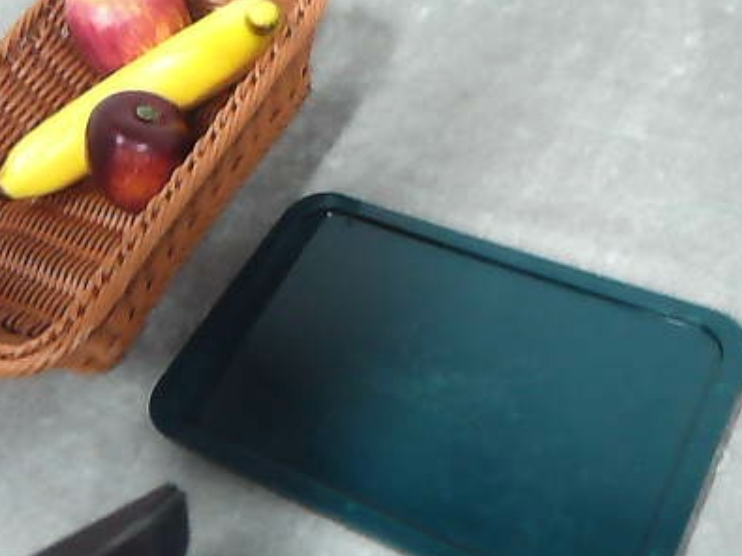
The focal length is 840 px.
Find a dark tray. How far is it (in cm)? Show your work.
Pixel: (466, 402)
Opposite edges: (389, 543), (507, 248)
Size in the image = sqrt((507 - 389)^2 + (543 - 248)^2) = 318 px
Real size ≈ 16.1 cm
Distance = focal length * real size / size in the image = 840 * 16.1 / 318 = 42.5 cm
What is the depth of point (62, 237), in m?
0.495
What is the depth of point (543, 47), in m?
0.535
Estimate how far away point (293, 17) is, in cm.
48.4
